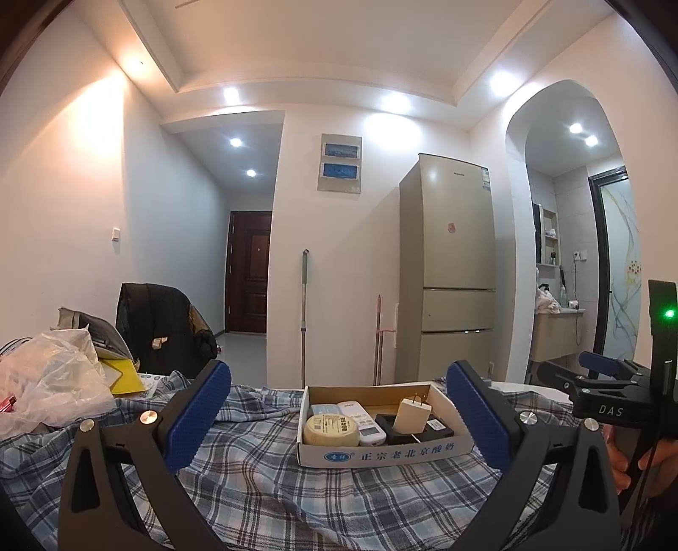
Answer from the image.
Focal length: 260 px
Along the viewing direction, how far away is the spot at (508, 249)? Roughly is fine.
5 ft.

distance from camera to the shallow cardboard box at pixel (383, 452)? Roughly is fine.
1 ft.

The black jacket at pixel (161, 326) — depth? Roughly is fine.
4 ft.

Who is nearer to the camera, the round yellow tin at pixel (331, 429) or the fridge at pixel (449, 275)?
The round yellow tin.

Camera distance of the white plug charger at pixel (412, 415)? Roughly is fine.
1 ft.

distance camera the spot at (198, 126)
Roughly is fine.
6 ft.

